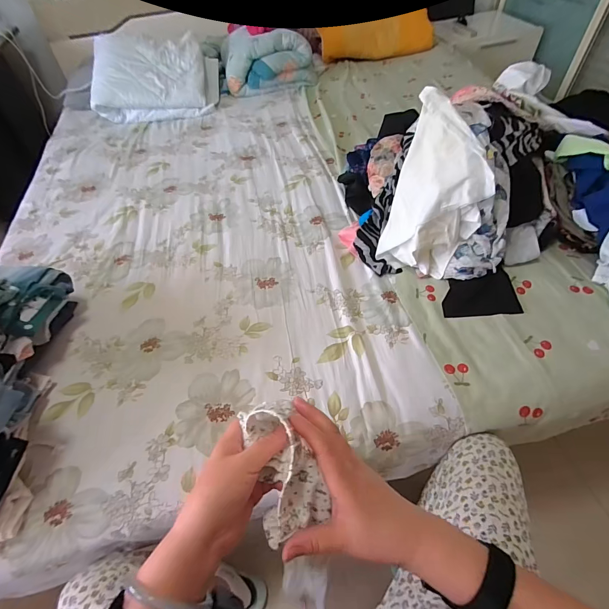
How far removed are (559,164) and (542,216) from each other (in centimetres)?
12.5

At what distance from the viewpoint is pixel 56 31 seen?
1.669 meters

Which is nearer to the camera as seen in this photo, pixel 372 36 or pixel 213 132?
pixel 213 132

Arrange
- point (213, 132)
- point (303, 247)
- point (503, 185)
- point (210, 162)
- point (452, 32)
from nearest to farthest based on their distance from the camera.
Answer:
point (503, 185) < point (303, 247) < point (210, 162) < point (213, 132) < point (452, 32)

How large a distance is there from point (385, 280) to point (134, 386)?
563 millimetres

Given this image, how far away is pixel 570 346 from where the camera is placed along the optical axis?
0.647m

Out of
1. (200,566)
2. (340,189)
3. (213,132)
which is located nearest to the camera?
(200,566)

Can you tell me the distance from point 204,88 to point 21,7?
3.696ft

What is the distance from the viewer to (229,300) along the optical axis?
78.2 centimetres

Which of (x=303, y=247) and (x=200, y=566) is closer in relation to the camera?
(x=200, y=566)

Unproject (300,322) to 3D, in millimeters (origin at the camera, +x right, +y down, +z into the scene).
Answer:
(-9, 38, 723)

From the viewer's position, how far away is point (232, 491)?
0.965 ft

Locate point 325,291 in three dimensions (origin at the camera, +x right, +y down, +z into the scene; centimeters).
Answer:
(4.7, -3.0, 77.1)

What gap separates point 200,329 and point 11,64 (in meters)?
1.693

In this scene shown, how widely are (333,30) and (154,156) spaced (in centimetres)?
108.3

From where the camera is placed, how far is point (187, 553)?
269 mm

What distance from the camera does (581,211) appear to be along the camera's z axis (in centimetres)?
70.5

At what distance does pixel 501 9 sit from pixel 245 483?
2897 millimetres

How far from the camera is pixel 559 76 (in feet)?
5.933

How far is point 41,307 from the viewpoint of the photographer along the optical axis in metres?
0.668

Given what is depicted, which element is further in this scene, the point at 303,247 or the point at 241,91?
the point at 241,91

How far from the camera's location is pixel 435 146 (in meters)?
0.721

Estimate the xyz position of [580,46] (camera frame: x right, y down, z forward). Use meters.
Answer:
(1.366, -1.277, 1.697)
